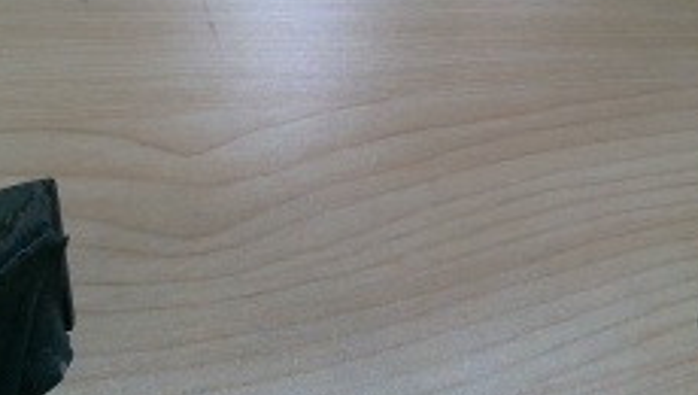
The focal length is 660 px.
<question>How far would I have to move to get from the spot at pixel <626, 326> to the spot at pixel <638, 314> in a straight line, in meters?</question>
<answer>About 0.006 meters, straight-line.</answer>
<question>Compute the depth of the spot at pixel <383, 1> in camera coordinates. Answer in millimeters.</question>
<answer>About 219 millimeters.</answer>
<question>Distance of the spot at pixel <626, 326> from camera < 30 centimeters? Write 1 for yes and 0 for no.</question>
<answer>1</answer>
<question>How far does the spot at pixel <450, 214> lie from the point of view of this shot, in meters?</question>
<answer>The depth is 0.160 meters.</answer>
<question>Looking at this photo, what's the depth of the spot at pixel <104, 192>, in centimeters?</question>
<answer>I'd estimate 14.5 centimeters.</answer>
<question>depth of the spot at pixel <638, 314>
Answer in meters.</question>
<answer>Estimated at 0.151 meters.</answer>
